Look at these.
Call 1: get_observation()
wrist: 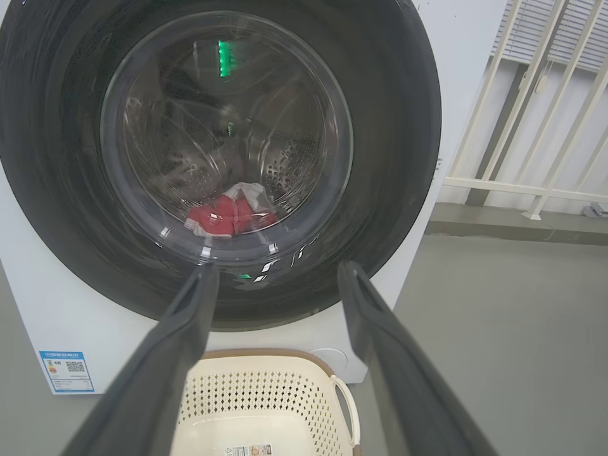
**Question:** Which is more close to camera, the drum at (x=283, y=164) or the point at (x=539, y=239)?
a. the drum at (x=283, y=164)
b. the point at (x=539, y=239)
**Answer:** a

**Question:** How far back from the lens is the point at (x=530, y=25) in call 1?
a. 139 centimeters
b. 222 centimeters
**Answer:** a

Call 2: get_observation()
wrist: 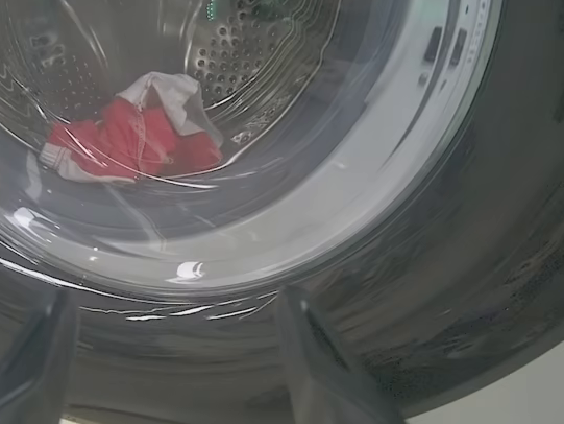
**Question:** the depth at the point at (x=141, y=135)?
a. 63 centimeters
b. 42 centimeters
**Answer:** b

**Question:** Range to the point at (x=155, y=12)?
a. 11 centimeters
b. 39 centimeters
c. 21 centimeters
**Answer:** b

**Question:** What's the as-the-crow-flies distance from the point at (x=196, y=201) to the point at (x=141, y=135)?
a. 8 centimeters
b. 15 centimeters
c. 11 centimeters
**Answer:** a

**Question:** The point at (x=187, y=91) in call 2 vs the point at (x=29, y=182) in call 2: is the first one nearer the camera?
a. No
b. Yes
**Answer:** a

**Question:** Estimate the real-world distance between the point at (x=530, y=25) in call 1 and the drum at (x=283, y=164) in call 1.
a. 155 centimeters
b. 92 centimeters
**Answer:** a

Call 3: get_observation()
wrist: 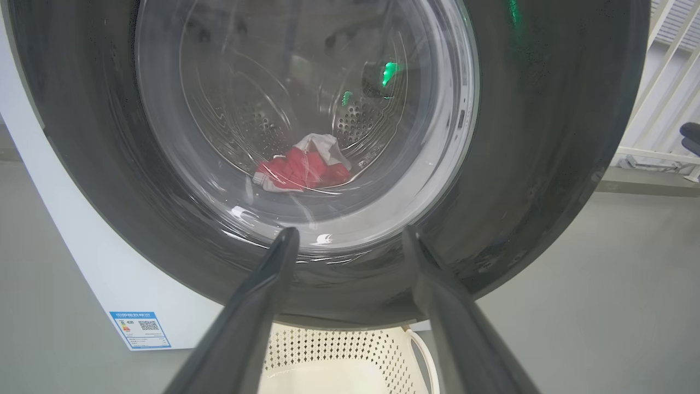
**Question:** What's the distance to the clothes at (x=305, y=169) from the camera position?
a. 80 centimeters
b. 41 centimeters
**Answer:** b

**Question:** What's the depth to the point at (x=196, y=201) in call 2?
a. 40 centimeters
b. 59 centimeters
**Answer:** a

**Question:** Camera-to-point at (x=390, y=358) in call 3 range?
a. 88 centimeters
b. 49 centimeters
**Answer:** b

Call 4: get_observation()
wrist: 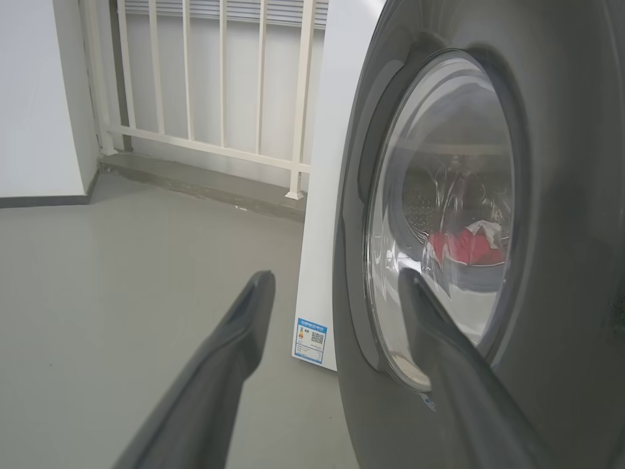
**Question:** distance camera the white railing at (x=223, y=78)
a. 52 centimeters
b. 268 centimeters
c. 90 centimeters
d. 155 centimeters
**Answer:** d

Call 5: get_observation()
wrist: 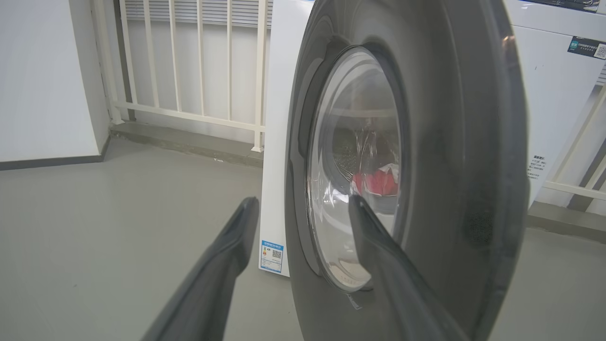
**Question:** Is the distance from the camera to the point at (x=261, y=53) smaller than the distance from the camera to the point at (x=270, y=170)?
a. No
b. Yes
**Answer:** a

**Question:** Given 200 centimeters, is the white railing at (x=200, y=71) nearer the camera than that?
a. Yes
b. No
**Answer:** a

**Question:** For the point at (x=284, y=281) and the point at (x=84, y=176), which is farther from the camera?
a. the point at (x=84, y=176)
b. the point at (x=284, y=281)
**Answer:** a

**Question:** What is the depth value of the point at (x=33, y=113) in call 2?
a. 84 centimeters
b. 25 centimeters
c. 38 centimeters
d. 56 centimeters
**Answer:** c

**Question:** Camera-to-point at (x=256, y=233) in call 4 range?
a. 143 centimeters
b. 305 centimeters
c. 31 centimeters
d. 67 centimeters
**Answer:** a

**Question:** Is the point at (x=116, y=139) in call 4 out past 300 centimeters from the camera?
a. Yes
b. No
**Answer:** b

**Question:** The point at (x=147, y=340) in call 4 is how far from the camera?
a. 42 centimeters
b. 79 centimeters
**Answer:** b

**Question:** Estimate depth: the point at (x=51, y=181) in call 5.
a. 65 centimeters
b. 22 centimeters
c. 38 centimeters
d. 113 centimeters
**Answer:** d

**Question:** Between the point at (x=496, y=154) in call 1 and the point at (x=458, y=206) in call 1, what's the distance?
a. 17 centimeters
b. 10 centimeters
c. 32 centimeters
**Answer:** c

